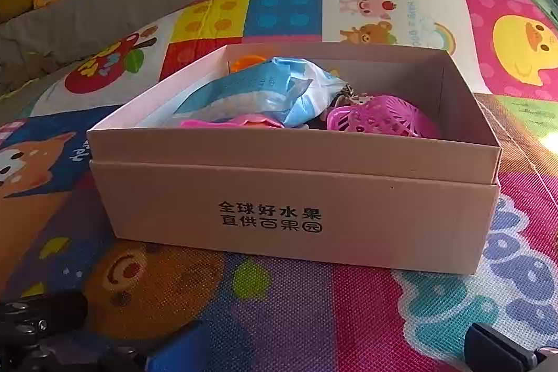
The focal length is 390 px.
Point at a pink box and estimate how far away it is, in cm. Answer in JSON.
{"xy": [300, 194], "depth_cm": 16.6}
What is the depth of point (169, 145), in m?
0.161
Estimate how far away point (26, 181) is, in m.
0.268
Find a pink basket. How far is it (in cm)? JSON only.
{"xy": [385, 114], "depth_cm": 21.0}
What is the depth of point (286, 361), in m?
0.148
